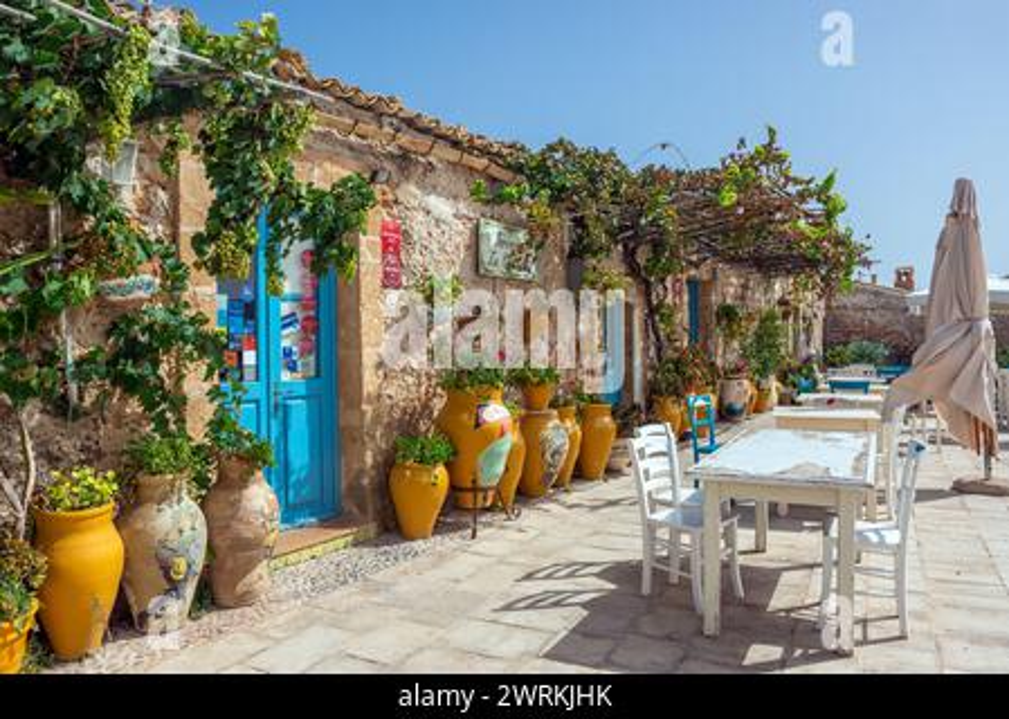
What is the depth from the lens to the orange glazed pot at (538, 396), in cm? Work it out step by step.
Edge pixels: (521, 394), (554, 394)
True size parallel to the image plane ≈ 26.5 cm
Size in pixels = 554 - 521 = 33 px
Focal length ≈ 760 px
Distance = focal length × true size / size in pixels = 760 × 26.5 / 33 = 610.3 cm
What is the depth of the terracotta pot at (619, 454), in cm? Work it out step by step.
Edge pixels: (623, 438), (617, 474)
True size parallel to the image plane ≈ 35.6 cm
Size in pixels = √((623 - 617)² + (474 - 438)²) = 36 px
Distance = focal length × true size / size in pixels = 760 × 35.6 / 36 = 751.6 cm
